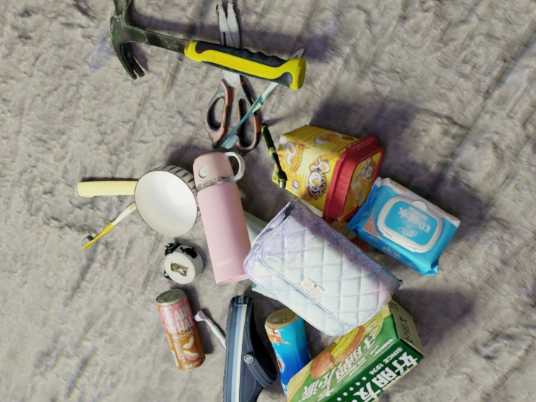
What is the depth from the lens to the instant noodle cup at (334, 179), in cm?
93.9
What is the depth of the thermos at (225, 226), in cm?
101.8
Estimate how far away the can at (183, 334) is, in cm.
122.2
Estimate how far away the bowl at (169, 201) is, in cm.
108.5
